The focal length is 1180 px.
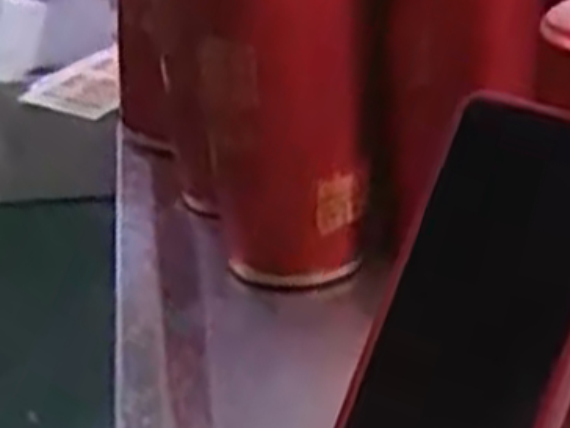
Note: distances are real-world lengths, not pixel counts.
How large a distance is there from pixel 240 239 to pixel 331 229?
52 mm

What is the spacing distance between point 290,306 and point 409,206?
0.131 m

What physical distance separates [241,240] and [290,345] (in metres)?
0.073

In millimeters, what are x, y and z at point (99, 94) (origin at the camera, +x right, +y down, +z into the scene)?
(-130, -83, 829)

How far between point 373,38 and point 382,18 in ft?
0.036

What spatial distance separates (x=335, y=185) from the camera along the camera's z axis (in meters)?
0.583

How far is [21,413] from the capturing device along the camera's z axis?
169.4 centimetres

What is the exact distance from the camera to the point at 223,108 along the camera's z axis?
0.580m

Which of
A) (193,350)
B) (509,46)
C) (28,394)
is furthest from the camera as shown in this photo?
(28,394)

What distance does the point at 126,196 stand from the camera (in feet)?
2.338

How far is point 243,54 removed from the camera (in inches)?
21.40

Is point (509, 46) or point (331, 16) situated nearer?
point (509, 46)

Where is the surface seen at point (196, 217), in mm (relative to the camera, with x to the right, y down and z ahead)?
(-52, 2, 695)

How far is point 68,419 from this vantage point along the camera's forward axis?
64.67 inches

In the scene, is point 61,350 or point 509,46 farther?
point 61,350

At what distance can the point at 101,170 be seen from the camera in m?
1.862

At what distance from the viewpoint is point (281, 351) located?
0.562 metres

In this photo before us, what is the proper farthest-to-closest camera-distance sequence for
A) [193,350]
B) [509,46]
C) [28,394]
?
[28,394] > [193,350] > [509,46]

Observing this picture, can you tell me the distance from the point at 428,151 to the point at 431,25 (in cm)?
10.5

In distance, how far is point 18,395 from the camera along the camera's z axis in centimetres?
172.8

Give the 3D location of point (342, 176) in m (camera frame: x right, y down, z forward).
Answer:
(0.028, -0.018, 0.585)

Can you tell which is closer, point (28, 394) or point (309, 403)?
point (309, 403)

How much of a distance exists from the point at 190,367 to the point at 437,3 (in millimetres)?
198
